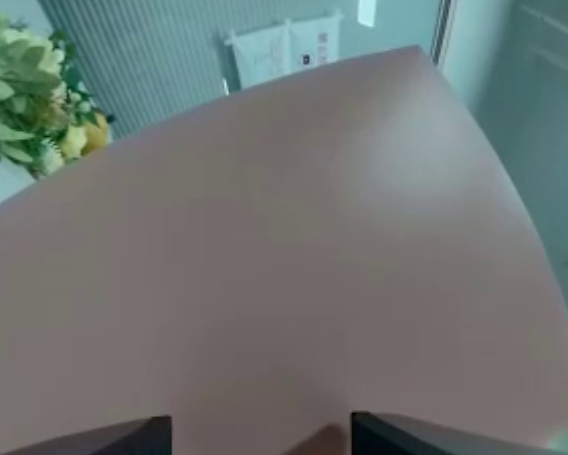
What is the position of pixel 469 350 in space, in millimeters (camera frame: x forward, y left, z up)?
(92, -65, -41)

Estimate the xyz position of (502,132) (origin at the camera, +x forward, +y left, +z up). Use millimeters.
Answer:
(2062, -1649, 756)

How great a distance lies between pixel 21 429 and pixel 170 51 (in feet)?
3.96

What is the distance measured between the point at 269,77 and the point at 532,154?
198.9 centimetres

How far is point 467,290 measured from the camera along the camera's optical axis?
3.90 inches

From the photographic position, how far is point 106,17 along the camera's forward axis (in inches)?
32.02

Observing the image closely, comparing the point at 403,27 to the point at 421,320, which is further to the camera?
the point at 403,27

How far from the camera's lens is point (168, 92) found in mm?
1101

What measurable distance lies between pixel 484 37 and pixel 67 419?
228.5 centimetres

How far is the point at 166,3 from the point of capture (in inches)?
34.55

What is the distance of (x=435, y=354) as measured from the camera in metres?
0.09

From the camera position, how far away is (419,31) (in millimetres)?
1382

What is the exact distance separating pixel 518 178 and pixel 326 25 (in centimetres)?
195.8

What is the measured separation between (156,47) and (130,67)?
11.6 centimetres

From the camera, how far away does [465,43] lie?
152.9 cm

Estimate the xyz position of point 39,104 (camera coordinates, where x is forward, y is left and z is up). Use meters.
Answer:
(0.247, 0.239, 0.131)

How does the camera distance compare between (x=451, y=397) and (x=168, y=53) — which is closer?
(x=451, y=397)

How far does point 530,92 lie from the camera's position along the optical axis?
1698mm

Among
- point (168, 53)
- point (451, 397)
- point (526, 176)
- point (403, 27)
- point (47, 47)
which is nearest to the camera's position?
point (451, 397)

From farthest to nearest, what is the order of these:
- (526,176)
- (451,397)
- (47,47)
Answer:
(526,176)
(47,47)
(451,397)

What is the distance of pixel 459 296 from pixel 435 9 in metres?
1.80

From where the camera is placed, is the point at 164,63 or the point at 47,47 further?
the point at 164,63

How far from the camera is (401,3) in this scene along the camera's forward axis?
1.23m
